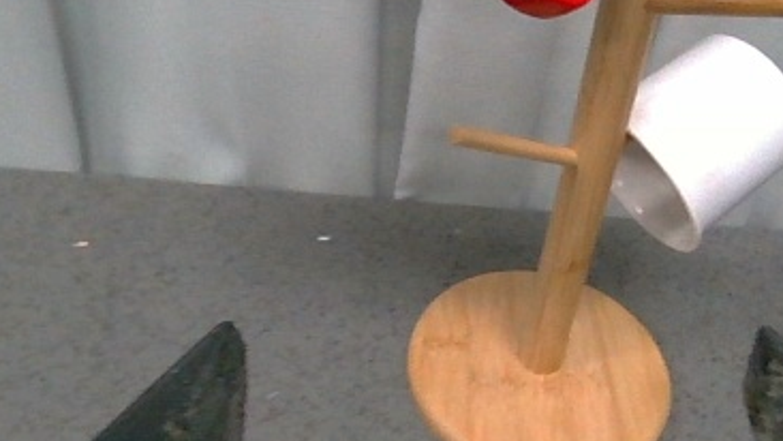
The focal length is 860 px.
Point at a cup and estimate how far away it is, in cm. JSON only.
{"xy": [717, 120], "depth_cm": 33.4}
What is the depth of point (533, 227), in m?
0.522
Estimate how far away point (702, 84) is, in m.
0.340
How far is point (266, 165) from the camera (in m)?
0.522
